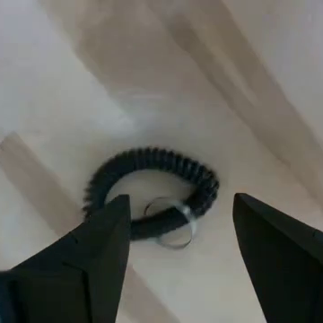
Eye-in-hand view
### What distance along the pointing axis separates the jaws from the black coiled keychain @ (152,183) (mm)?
19

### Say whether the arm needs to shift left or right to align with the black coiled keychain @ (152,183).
left

